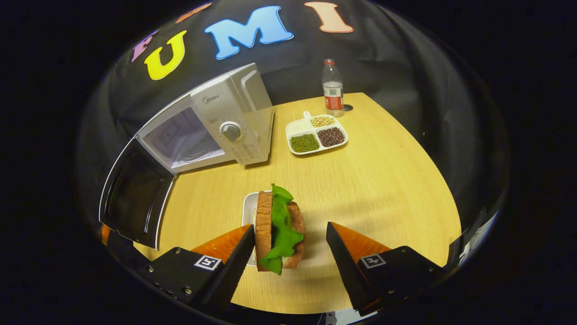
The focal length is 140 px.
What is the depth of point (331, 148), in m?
0.36
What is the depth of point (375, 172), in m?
0.28
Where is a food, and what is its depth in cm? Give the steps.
Position in the image: (303, 143)
Opposite edges: (290, 146), (316, 140)
Span in the image = sqrt((316 - 290)^2 + (146 - 140)^2) = 27 px
Actual span ≈ 7.2 cm
Depth = focal length * actual span / span in the image = 140 * 7.2 / 27 = 37.3 cm
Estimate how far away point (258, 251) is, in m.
0.12
